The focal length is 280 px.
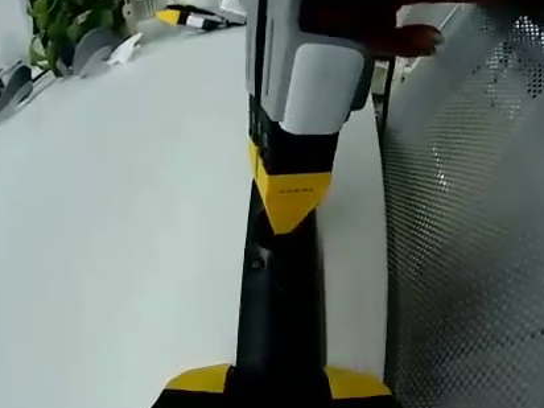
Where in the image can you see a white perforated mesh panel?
(530, 259)

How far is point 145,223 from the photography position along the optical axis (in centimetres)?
17.1

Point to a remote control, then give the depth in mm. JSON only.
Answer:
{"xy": [276, 325], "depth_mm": 112}

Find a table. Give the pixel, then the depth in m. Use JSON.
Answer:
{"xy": [81, 272], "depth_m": 0.148}

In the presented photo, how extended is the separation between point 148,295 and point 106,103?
28.7 cm

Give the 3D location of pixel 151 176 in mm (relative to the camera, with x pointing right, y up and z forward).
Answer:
(-92, 22, 200)

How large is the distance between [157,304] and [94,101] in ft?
1.08

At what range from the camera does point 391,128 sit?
0.713ft

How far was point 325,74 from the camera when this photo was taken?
77 millimetres

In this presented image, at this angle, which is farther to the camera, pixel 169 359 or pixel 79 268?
pixel 79 268

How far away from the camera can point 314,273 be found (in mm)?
131

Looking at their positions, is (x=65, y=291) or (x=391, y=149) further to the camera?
(x=391, y=149)

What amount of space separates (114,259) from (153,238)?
3.0 centimetres

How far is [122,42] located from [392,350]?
64.7cm

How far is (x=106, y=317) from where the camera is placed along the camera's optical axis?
130 millimetres

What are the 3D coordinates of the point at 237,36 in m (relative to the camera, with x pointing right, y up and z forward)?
(-0.064, 0.303, 0.436)

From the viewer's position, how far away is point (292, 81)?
79 millimetres

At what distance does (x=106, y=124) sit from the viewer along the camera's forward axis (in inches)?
10.37

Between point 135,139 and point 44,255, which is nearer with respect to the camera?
point 44,255

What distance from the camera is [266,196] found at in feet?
0.39
